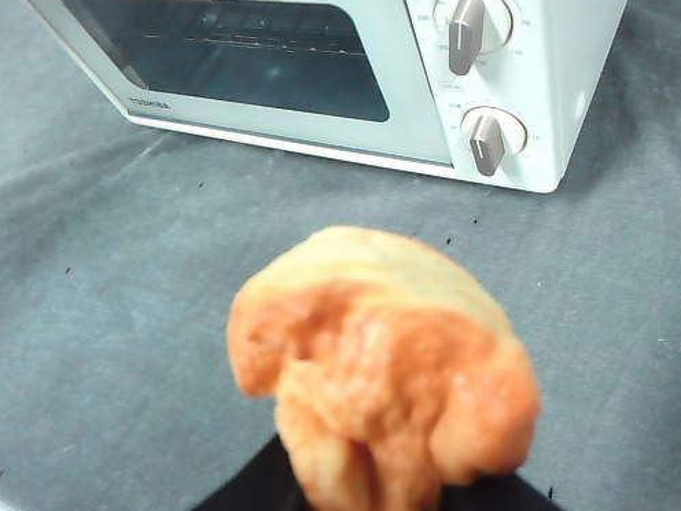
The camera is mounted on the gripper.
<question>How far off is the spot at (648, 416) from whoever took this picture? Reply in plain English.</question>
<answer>The camera is separated from the spot at (648, 416) by 30.6 cm.</answer>
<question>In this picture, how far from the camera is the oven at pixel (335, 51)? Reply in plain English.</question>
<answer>From the viewpoint of this photo, the oven at pixel (335, 51) is 34.5 cm away.</answer>
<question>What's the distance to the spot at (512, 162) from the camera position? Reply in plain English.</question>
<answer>The depth at the spot at (512, 162) is 35.1 cm.</answer>
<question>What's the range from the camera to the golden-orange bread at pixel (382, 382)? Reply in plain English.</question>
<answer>The depth at the golden-orange bread at pixel (382, 382) is 7.7 cm.</answer>
